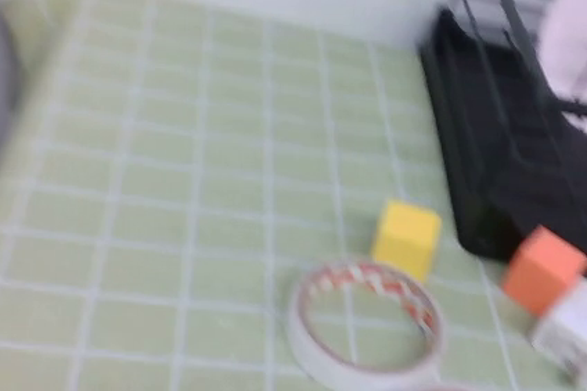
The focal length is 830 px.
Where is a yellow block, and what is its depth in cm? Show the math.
Location: (407, 235)
Edges: (398, 268), (415, 207)
Span in the image = sqrt((415 - 398)**2 + (268 - 207)**2) = 63 px
Physical span ~ 4.1 cm
Depth = focal length * physical span / span in the image = 830 * 4.1 / 63 = 54.0 cm
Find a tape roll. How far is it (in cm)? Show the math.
Location: (349, 379)
Edges: (287, 330), (443, 330)
Span in the image = 443 - 287 = 156 px
Physical span ~ 9.0 cm
Depth = focal length * physical span / span in the image = 830 * 9.0 / 156 = 47.9 cm
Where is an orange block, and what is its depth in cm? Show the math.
Location: (548, 265)
Edges: (519, 302), (565, 241)
Span in the image = sqrt((565 - 519)**2 + (302 - 241)**2) = 76 px
Physical span ~ 4.9 cm
Depth = focal length * physical span / span in the image = 830 * 4.9 / 76 = 53.5 cm
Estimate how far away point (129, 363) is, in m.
0.424
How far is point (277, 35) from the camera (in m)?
0.736
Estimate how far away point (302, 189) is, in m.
0.572
